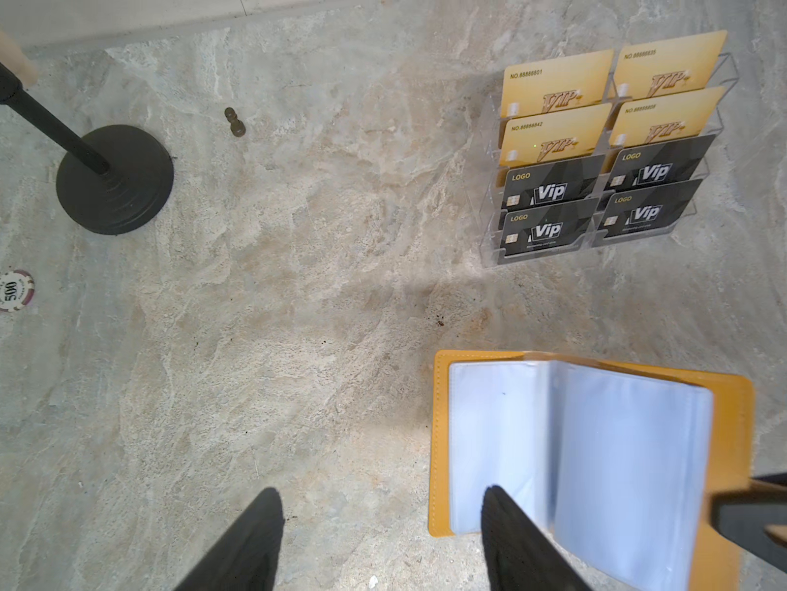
Could you work out how far sideways the hand has to go to line up with the poker chip (cm)?
left: 36.2
Is the poker chip still farther away than 10 cm along the line the tool tip is pointing? Reply YES or NO.
YES
